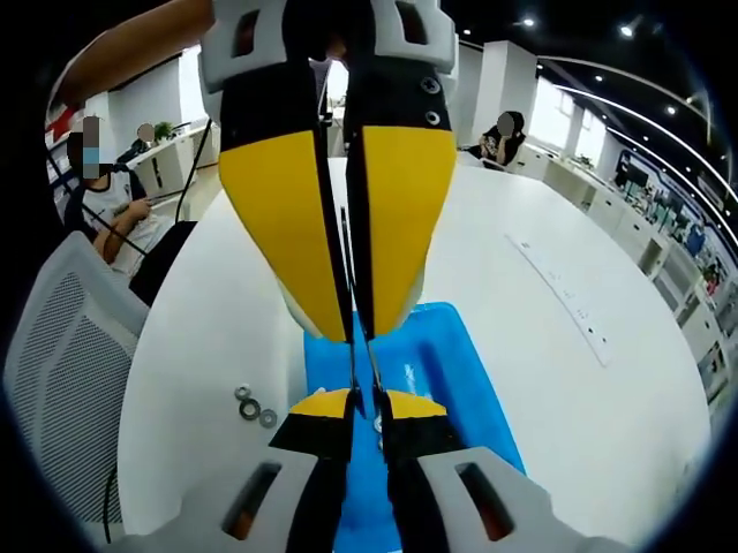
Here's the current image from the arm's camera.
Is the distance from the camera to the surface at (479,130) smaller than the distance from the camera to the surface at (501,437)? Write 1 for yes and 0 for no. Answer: 0
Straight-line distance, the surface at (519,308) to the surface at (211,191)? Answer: 2992 mm
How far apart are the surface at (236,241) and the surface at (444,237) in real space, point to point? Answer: 324 mm
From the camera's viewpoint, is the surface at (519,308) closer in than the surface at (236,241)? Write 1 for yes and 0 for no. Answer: 1
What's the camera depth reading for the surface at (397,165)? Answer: 46 mm
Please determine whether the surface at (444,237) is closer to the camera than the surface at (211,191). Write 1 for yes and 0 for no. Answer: 1
